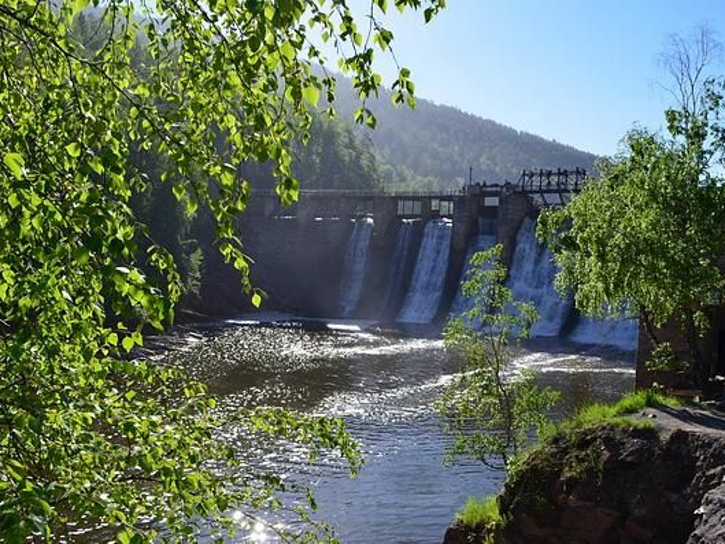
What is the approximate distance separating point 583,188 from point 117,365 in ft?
52.5

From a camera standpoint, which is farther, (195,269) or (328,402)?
(195,269)

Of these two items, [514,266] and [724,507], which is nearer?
[724,507]

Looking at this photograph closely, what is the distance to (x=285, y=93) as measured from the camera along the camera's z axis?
12.2ft

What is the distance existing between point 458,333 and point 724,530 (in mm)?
5971

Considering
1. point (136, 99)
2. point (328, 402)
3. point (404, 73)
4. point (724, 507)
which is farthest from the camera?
point (328, 402)

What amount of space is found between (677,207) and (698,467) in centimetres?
572

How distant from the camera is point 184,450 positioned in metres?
4.37

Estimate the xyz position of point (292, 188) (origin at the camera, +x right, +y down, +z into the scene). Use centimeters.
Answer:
(-35, -42, 370)

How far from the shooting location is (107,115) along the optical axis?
445cm

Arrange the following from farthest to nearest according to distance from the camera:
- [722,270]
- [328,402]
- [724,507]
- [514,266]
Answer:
[514,266], [328,402], [722,270], [724,507]

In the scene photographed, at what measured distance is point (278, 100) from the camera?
4.13 metres

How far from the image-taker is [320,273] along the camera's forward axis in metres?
60.1

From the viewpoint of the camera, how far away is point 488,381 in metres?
13.8

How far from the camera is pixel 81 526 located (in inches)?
564

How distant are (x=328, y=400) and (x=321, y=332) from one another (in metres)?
21.1

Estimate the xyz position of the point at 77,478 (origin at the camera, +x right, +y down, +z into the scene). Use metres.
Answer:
(-1.48, 1.07, 3.80)

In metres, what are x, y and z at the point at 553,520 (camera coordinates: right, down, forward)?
(3.03, 3.94, 11.61)

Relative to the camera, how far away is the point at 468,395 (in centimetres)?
1412

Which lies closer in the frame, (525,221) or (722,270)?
(722,270)

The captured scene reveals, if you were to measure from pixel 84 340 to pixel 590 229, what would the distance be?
12.6 m

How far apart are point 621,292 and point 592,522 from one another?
529 cm

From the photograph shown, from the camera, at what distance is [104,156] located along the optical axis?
3389mm
